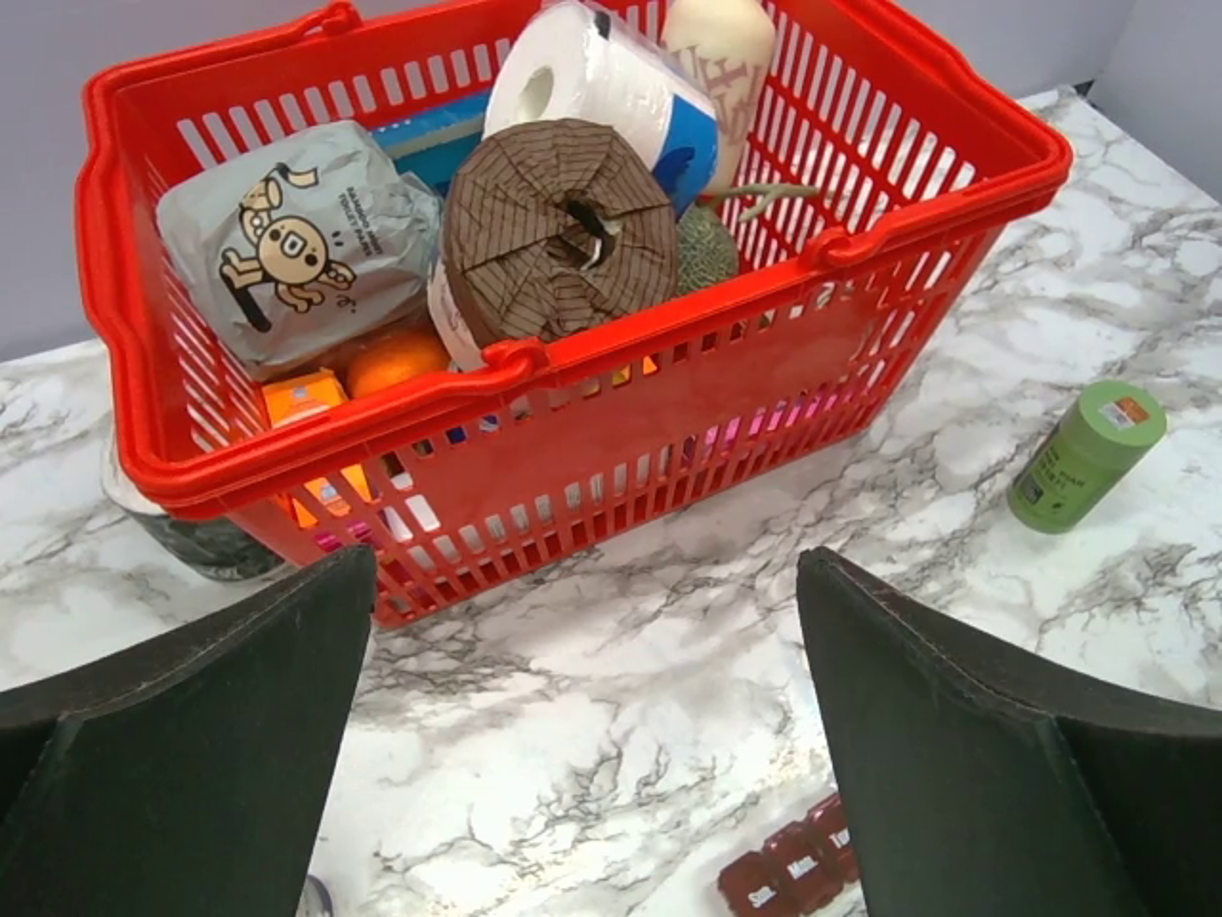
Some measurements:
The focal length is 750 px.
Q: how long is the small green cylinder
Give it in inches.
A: 4.4 in
